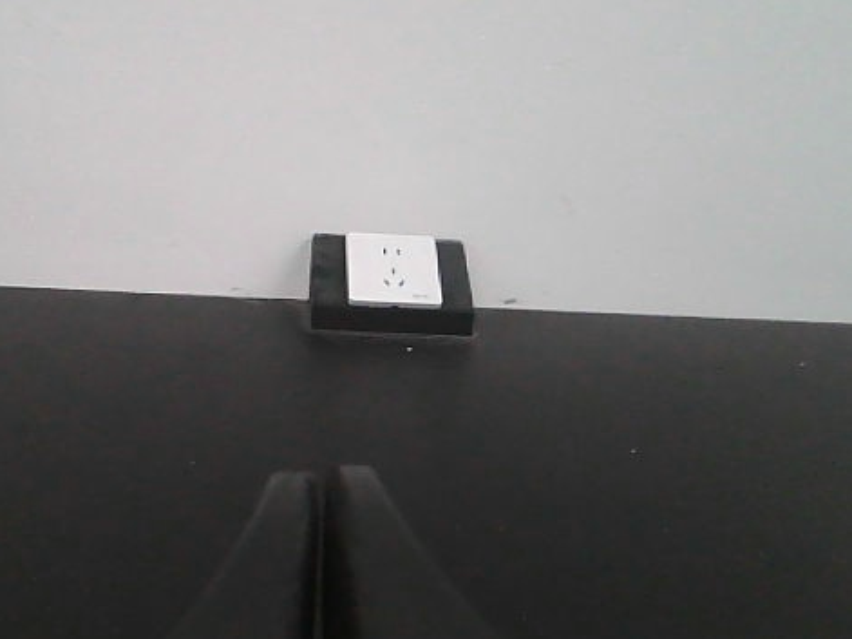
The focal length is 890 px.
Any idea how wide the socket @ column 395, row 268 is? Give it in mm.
84 mm
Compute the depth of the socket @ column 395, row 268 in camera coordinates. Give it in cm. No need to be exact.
81 cm
